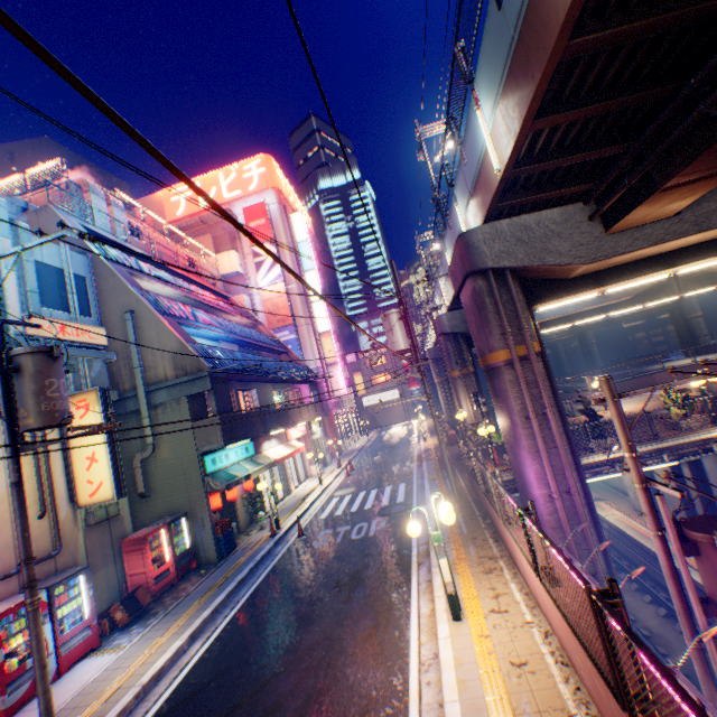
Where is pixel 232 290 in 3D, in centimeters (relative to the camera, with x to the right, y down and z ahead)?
(-1337, -719, 3803)

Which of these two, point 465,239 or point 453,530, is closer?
point 453,530

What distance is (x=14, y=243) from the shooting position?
36.3ft

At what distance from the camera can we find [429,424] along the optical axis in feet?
141

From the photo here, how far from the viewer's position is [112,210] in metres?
21.3

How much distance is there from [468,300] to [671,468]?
1450 cm

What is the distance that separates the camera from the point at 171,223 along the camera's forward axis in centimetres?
3984

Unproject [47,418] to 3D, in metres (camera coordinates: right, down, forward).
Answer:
(-6.02, 1.16, 6.94)

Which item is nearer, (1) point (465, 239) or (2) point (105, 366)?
(1) point (465, 239)

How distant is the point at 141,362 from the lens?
14.9 m

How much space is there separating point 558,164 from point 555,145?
0.56 meters

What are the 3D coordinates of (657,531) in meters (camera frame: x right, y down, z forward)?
(5.12, 2.97, 6.14)

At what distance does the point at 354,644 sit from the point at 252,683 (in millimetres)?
2071

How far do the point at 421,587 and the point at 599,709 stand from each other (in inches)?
188

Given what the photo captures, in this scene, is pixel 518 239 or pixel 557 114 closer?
pixel 557 114

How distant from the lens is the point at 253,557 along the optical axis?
1324cm

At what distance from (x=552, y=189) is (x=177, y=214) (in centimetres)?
4015

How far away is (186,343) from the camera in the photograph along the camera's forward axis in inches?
585

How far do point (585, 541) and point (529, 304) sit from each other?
792 cm

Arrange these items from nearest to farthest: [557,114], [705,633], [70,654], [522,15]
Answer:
[705,633] < [522,15] < [557,114] < [70,654]

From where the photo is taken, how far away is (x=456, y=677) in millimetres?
5688

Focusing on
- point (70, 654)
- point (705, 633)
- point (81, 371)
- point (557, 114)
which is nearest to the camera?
point (705, 633)

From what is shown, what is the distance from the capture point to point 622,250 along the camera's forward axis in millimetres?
11164
